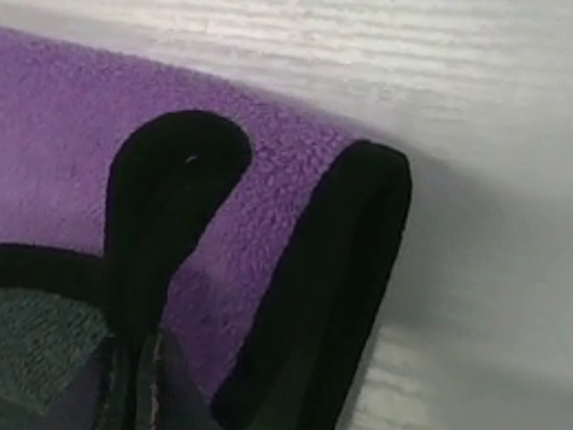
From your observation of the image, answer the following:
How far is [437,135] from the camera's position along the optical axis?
7.47 inches

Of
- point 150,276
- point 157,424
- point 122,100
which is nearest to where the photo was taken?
point 157,424

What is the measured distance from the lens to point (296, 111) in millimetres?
197

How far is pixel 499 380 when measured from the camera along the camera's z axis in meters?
0.187

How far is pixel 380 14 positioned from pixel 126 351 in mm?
100

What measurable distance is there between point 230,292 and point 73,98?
0.065 meters

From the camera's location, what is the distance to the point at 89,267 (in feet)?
0.662

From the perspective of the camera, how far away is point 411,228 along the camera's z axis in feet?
0.633

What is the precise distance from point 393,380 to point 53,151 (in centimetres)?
9.7

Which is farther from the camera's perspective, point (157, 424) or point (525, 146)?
point (525, 146)

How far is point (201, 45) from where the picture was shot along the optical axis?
21.2 centimetres

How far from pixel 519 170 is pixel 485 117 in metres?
0.013

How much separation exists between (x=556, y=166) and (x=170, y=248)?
83mm

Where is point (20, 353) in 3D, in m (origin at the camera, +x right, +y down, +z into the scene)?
(-0.069, 0.036, 0.218)

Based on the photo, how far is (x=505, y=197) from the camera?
18.5 cm

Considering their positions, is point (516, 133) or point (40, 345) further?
point (40, 345)

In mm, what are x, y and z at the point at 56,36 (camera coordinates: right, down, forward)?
(-62, -48, 230)

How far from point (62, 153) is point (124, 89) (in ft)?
0.072

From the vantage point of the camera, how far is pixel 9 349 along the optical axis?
22.1cm

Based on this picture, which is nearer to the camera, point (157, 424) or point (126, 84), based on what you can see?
point (157, 424)

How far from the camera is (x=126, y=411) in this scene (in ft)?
0.341

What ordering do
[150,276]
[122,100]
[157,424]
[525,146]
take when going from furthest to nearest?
1. [122,100]
2. [525,146]
3. [150,276]
4. [157,424]

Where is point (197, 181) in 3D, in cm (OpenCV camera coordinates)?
(-1.5, -0.5, 14.3)
